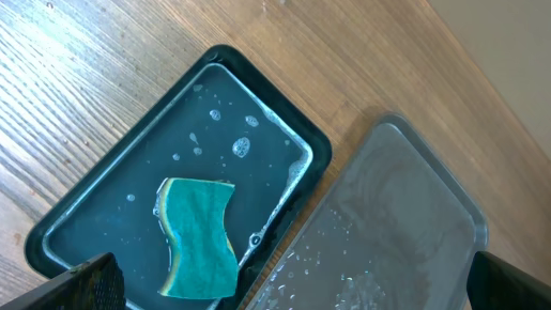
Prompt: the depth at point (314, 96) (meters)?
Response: 0.461m

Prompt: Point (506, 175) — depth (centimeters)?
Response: 62.1cm

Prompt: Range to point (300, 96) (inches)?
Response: 17.8in

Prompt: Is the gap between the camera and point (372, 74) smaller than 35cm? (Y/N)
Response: N

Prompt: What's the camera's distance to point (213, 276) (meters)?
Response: 0.348m

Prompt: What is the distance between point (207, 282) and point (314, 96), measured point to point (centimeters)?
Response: 26.2cm

